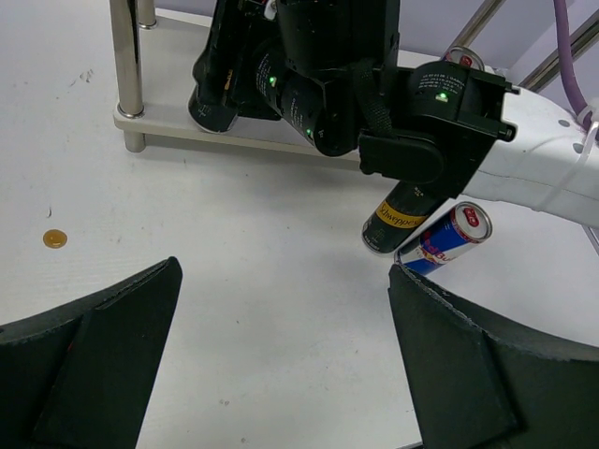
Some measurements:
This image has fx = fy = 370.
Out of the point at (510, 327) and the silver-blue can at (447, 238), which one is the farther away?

the silver-blue can at (447, 238)

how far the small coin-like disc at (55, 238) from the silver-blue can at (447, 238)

440 millimetres

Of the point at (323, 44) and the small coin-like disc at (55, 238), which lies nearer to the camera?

the point at (323, 44)

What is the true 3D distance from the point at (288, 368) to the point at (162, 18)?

497 millimetres

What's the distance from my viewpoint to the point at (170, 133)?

436 millimetres

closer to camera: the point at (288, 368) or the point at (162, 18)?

the point at (288, 368)

